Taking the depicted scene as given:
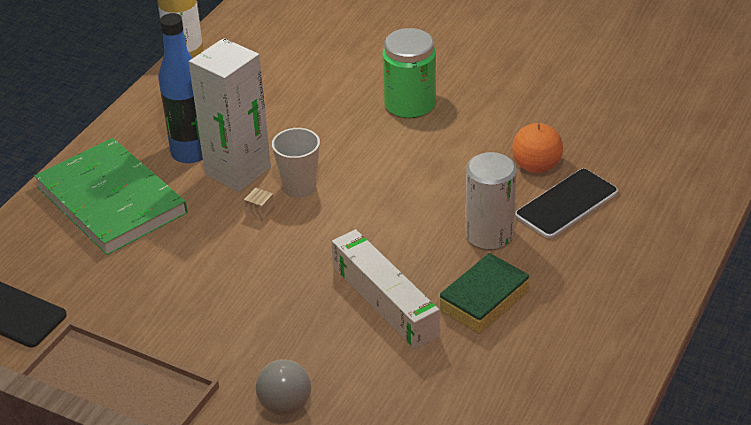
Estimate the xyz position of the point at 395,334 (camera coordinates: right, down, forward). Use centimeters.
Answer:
(2.5, 15.5, 176.4)

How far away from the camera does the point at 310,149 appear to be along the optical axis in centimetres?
197.0

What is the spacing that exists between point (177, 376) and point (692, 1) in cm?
113.2

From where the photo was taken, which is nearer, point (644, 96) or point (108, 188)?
point (108, 188)

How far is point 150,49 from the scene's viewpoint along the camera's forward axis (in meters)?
3.839

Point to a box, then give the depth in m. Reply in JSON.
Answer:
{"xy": [386, 289], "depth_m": 1.756}

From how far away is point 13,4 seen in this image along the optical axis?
13.233 ft

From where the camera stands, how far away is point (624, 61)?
86.61 inches

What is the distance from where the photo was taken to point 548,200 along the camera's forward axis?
1.939 meters

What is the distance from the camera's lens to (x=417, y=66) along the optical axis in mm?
2039

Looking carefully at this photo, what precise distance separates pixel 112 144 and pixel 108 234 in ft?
0.654

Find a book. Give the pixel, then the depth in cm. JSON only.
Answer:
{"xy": [111, 195], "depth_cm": 195.5}

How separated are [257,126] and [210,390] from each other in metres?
0.435

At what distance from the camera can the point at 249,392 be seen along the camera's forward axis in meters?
1.697

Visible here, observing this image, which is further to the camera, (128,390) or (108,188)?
(108,188)

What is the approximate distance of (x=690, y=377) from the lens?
2.866 meters

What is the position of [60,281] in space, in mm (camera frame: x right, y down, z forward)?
(-421, 92, 1858)

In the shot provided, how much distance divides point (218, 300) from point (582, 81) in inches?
27.77

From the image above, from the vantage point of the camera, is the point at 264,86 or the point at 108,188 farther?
the point at 264,86
